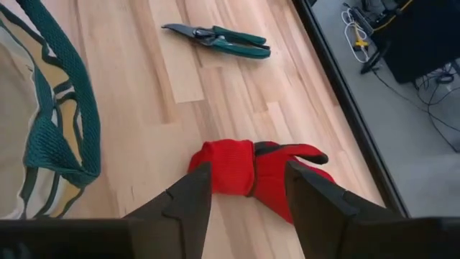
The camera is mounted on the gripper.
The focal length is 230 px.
The glove at <255, 176> lies ahead of the gripper tips, along the gripper axis, by 0.136 metres.
The gripper's vertical error to the glove at <255, 176>, expressed in its own frame, is 0.087 metres down.
The arm's lateral step to align the jaws with the glove at <255, 176> is 0.021 metres right.
